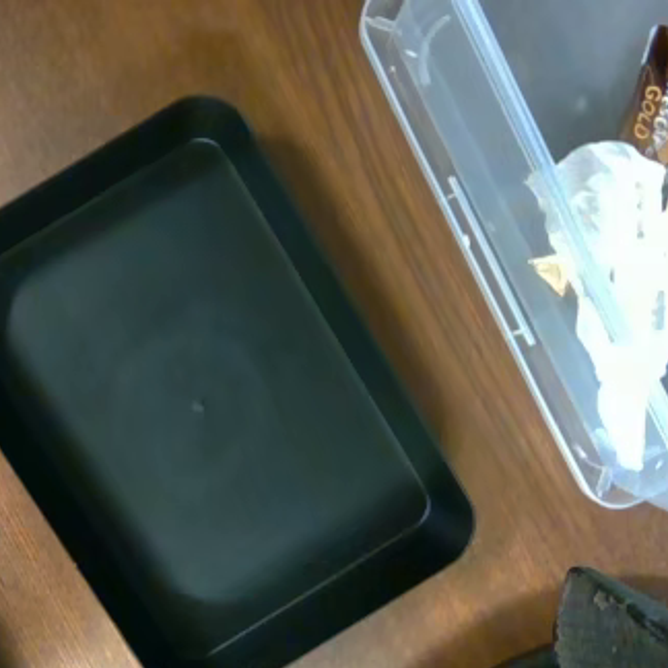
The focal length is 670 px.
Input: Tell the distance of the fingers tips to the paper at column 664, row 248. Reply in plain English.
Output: About 13.4 inches from the paper at column 664, row 248.
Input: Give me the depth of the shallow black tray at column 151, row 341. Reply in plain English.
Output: Approximately 14.4 inches.
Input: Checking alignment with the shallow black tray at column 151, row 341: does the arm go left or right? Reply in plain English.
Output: From what I can see, left.
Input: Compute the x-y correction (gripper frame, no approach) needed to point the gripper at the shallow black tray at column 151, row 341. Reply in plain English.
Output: Go 1.9 inches left and 2.9 inches down.
